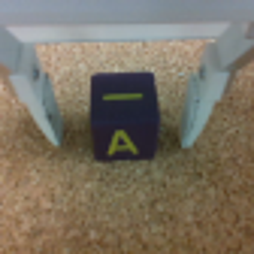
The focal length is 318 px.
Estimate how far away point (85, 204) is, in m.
0.167
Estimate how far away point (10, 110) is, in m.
0.203
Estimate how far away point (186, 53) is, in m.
0.235
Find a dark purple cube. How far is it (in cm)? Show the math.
Pixel: (122, 113)
Edges: (92, 116), (158, 116)
Size in pixels = 158 - 92 = 66 px
Physical size ≈ 3.4 cm
Depth = focal length · physical size / size in pixels = 318 · 3.4 / 66 = 16.4 cm
